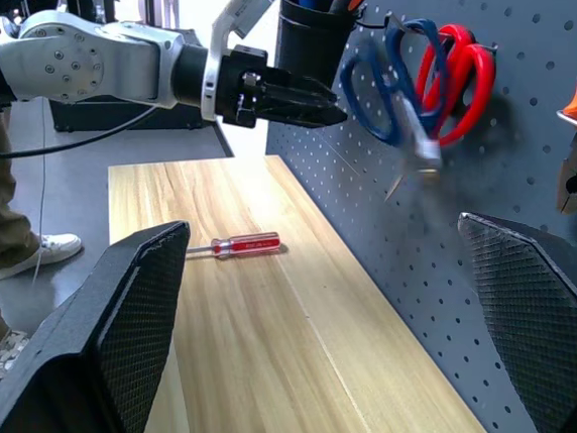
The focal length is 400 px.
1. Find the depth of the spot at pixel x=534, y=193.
26.3 centimetres
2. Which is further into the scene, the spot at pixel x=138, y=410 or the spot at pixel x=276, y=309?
The spot at pixel x=276, y=309
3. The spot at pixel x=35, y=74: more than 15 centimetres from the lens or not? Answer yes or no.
Yes
